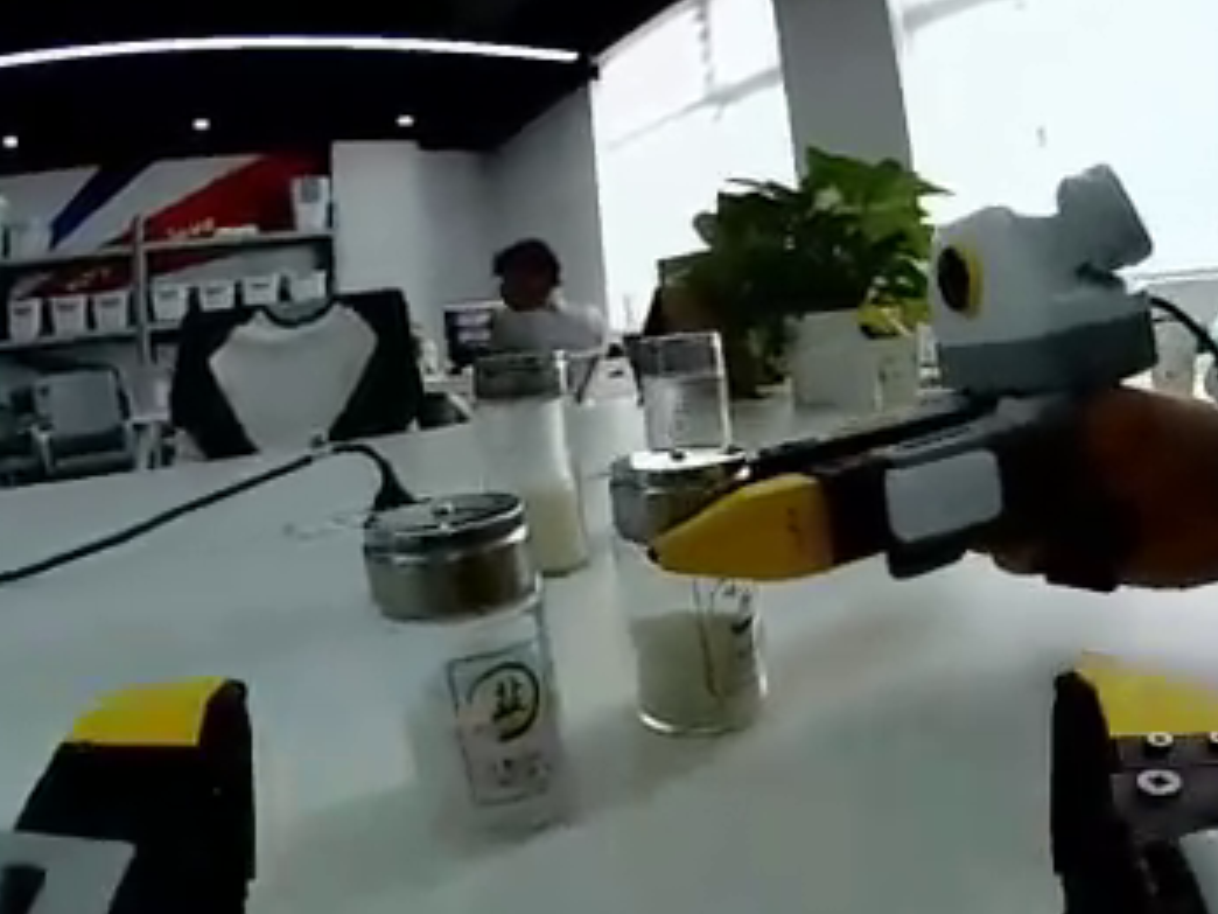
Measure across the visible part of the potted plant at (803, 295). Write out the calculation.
Physical size ≈ 31.9 cm
Edge pixels: (790, 373), (829, 152)
Size in pixels = √((829 − 790)² + (373 − 152)²) = 224 px
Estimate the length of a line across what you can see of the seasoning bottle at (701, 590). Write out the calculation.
Physical size ≈ 3.9 cm
Edge pixels: (622, 597), (751, 587)
Size in pixels = √((751 − 622)² + (597 − 587)²) = 129 px
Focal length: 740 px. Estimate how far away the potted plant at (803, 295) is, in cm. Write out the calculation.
Depth = focal length × physical size / size in pixels = 740 × 31.9 / 224 = 105.4 cm
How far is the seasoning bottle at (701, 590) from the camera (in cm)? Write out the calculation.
Depth = focal length × physical size / size in pixels = 740 × 3.9 / 129 = 22.4 cm
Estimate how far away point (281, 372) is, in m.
1.15
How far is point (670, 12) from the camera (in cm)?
370.7
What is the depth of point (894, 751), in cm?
18.7
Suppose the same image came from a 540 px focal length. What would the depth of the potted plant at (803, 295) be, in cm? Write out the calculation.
Depth = focal length × physical size / size in pixels = 540 × 31.9 / 224 = 76.9 cm
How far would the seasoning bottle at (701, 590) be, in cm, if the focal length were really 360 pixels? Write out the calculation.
Depth = focal length × physical size / size in pixels = 360 × 3.9 / 129 = 10.9 cm
